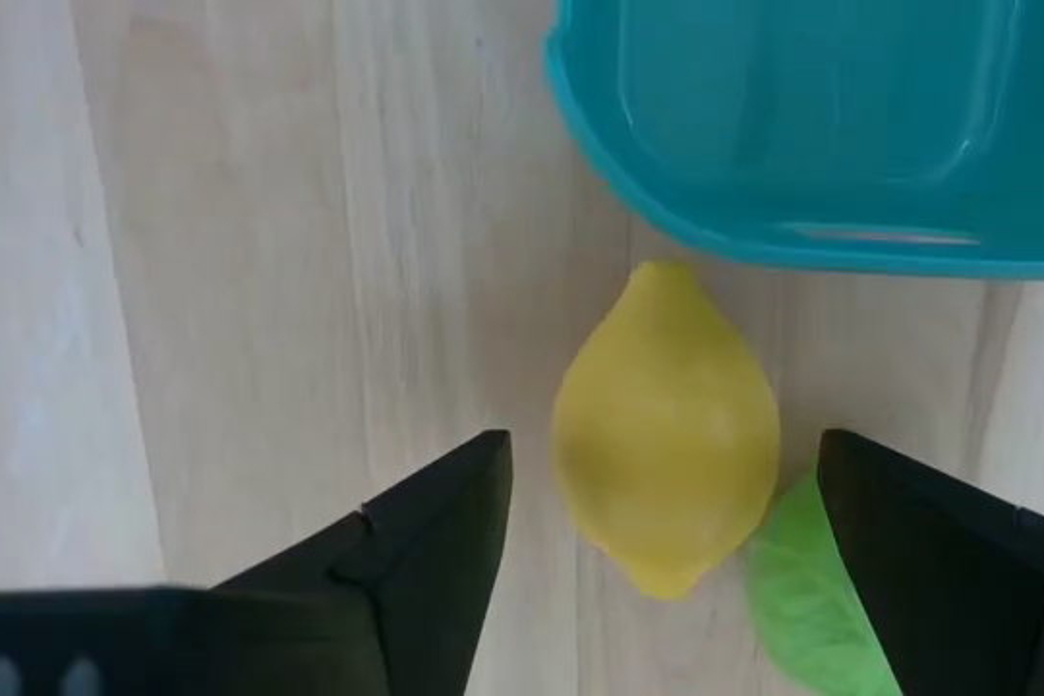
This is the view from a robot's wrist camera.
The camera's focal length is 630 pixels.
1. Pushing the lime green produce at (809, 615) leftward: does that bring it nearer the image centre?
Yes.
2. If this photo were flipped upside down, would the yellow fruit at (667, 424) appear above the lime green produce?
No.
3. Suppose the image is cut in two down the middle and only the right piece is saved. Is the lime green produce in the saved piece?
Yes.
